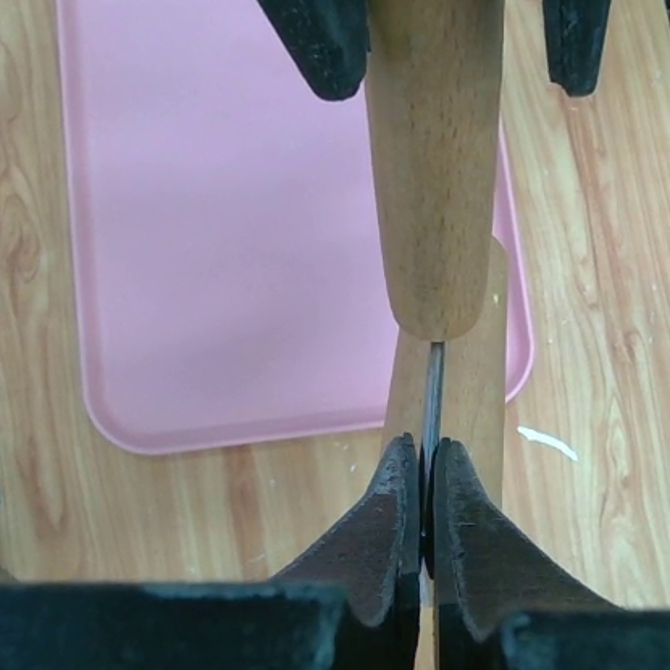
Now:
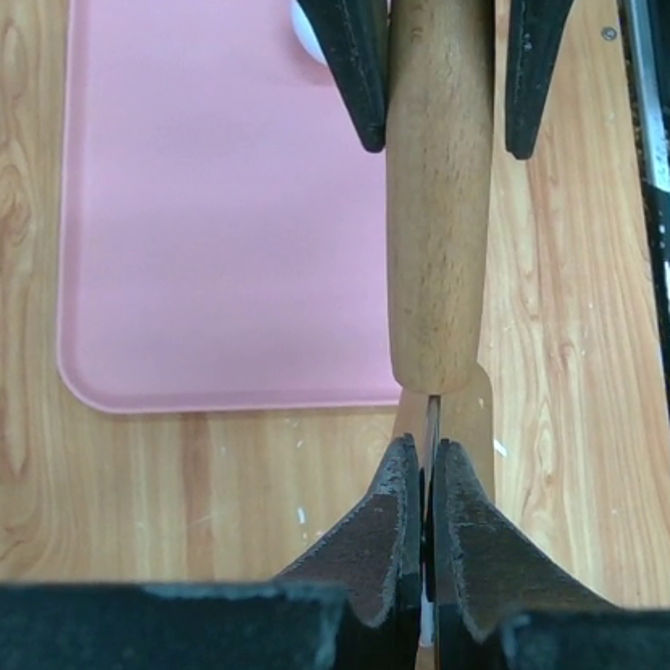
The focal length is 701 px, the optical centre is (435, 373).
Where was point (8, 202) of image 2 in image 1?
[15, 235]
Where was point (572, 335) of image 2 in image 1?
[636, 321]
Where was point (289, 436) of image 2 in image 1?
[341, 461]
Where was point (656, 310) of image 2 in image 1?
out of view
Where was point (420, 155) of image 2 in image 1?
moved
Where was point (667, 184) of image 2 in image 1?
out of view
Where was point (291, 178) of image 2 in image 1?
[315, 178]
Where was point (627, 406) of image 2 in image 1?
out of view
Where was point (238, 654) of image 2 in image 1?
on the gripper
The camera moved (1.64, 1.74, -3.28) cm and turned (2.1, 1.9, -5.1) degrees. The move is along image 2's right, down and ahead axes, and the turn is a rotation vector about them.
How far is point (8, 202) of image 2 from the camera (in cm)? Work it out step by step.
Match in image 1: (15, 235)
Lens distortion: small
Without the rotation = (15, 235) rotated by (-2.1, -1.9, 5.1) degrees = (-1, 221)
Parallax in y = 221 - 202 = 19 px
Pixels from centre = 221 - 373 = -152 px
Depth = (focal length · move down - pixels from centre · move ahead) / parallax = (701 · 1.74 - (-152) · (-3.28)) / 19 = (1219.74 - 498.56) / 19 = 721.18 / 19 = 38.0 cm
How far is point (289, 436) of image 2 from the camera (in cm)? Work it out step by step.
Match in image 1: (341, 461)
Lens distortion: small
Without the rotation = (341, 461) rotated by (-2.1, -1.9, 5.1) degrees = (308, 478)
Parallax in y = 478 - 436 = 42 px
Pixels from centre = 478 - 373 = 105 px
Depth = (focal length · move down - pixels from centre · move ahead) / parallax = (701 · 1.74 - 105 · (-3.28)) / 42 = (1219.74 - (-344.4)) / 42 = 1564.14 / 42 = 37.2 cm
